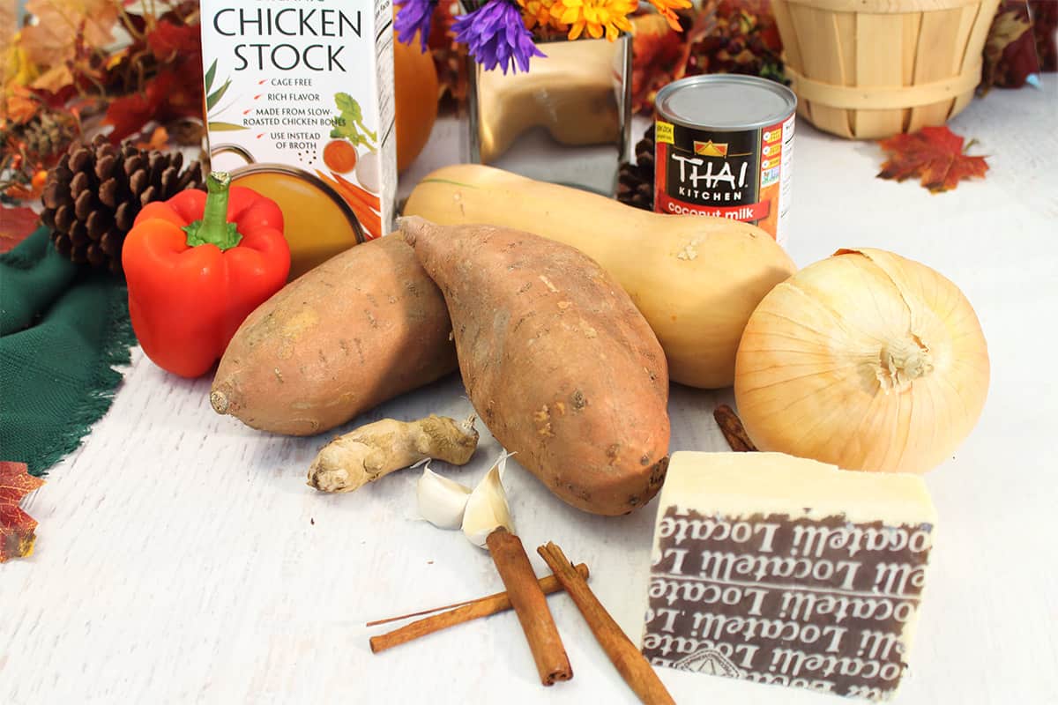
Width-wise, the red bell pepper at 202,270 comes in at 4 inches.
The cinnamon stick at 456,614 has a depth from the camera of 27 inches.
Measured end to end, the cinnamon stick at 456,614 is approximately 4 inches.
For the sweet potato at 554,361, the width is 3 inches.
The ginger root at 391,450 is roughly 1 inch across.
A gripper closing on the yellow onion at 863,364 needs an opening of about 4 inches.
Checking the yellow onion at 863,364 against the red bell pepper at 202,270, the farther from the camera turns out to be the red bell pepper.
